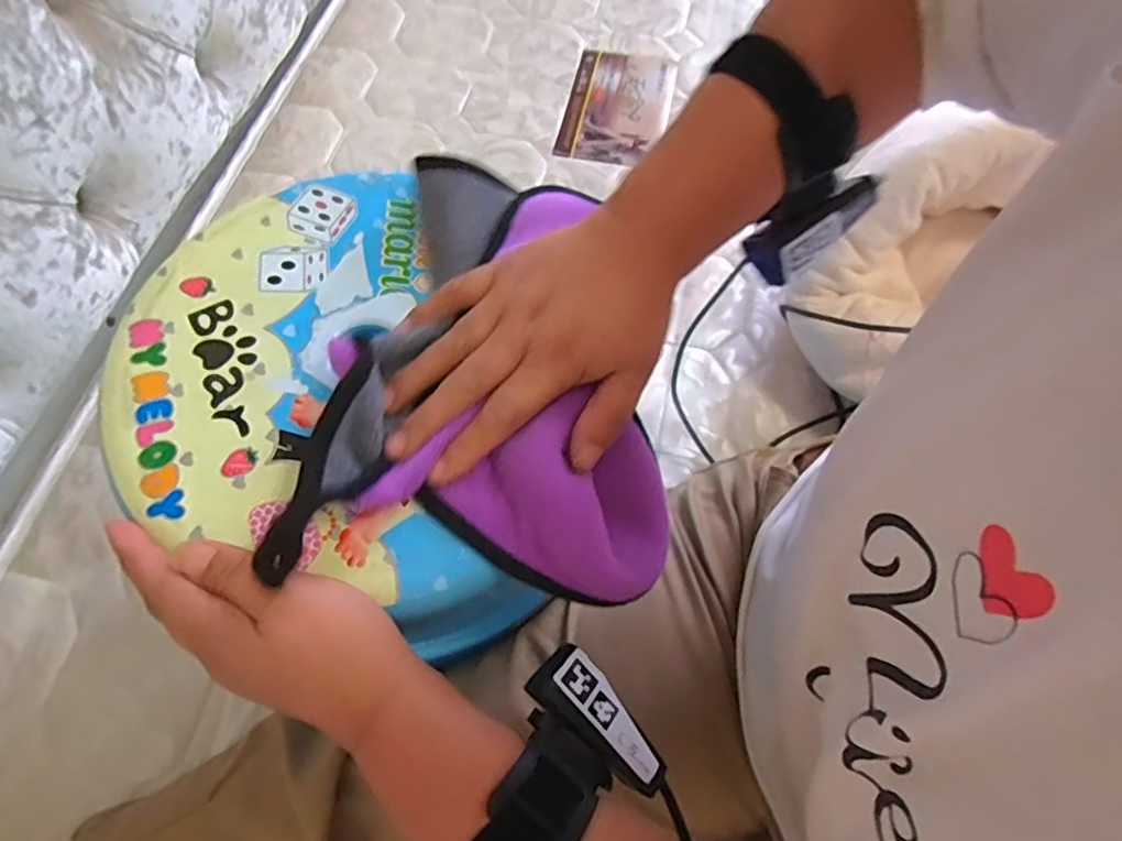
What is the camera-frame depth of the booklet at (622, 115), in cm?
78.0
